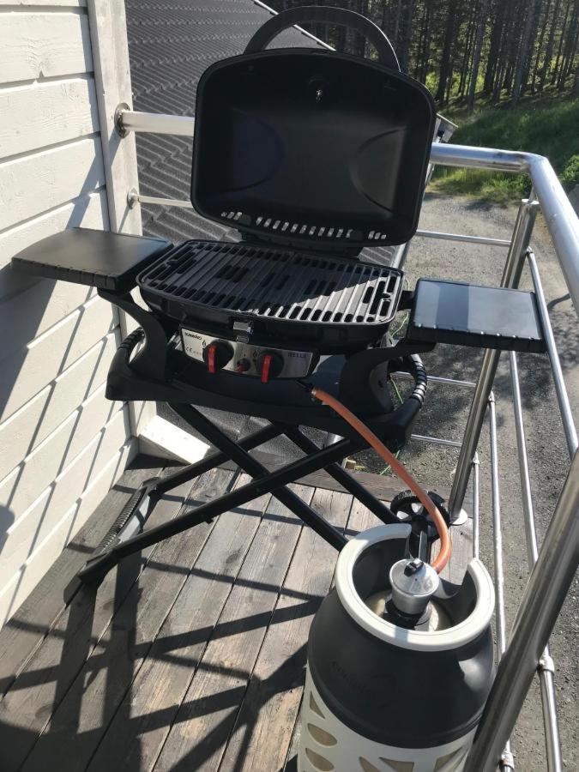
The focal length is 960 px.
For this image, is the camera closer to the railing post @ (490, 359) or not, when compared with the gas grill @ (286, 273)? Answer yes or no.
no
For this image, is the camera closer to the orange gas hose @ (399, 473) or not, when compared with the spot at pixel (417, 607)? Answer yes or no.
no
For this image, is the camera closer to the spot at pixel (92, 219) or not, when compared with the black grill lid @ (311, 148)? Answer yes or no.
no
